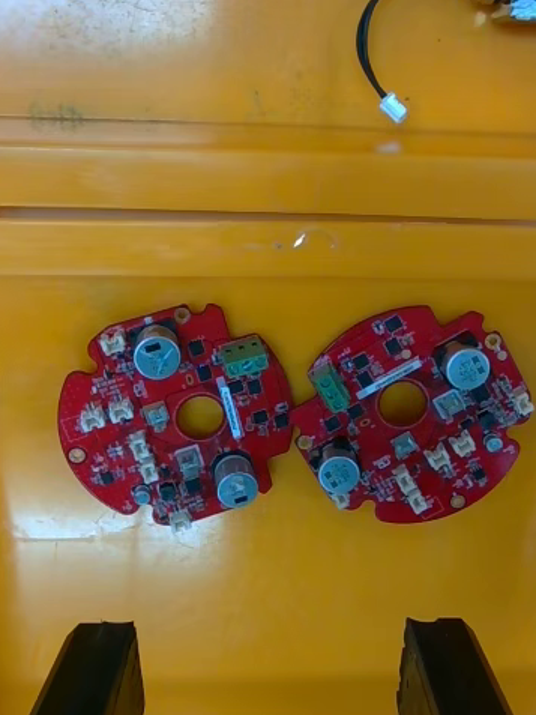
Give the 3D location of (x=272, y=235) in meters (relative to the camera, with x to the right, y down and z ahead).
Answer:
(0.001, -0.031, 0.152)

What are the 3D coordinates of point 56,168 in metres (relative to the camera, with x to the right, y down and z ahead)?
(-0.052, -0.046, 0.144)

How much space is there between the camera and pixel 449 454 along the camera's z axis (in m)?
0.238

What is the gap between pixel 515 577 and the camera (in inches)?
11.29

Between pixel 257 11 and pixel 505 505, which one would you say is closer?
pixel 257 11

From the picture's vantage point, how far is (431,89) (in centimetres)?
19.9

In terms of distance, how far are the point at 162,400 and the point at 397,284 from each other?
0.100m

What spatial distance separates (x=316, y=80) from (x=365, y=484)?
6.09 inches

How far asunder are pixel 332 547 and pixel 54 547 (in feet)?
0.417

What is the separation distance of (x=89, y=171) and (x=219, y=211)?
0.033 metres

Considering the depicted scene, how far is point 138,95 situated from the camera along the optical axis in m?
0.197

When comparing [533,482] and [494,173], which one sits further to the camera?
[533,482]

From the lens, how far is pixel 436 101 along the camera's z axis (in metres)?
0.201

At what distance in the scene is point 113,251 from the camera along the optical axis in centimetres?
15.2

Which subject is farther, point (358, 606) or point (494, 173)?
point (358, 606)

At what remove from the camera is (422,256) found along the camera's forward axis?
15.5 centimetres

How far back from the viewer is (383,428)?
0.238 meters

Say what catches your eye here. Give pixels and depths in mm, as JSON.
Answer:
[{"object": "yellow bin", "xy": [292, 601], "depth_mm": 285}]
